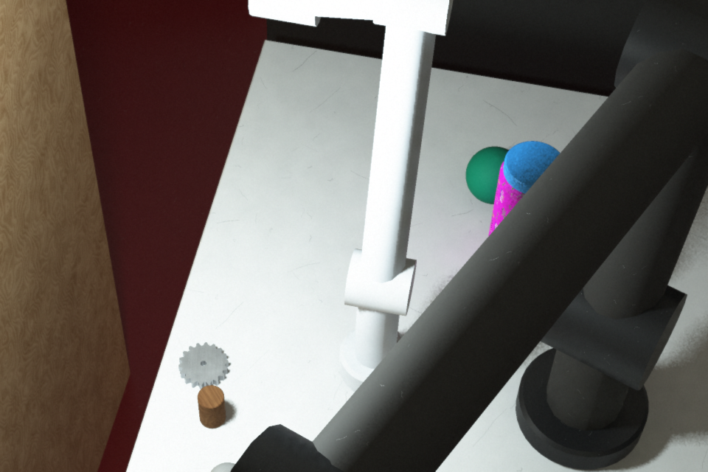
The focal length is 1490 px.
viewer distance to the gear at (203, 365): 5.2 feet.
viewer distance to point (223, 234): 5.5 feet.
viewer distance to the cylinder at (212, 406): 4.9 feet.
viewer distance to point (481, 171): 5.5 feet.
